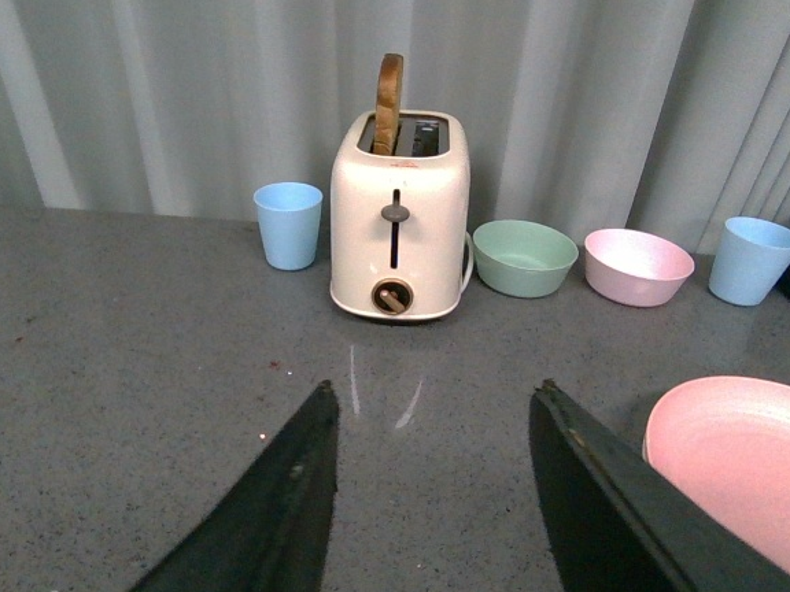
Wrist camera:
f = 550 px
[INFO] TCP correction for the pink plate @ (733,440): 0.271 meters right, 0.253 meters down
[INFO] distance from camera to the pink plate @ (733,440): 0.430 meters
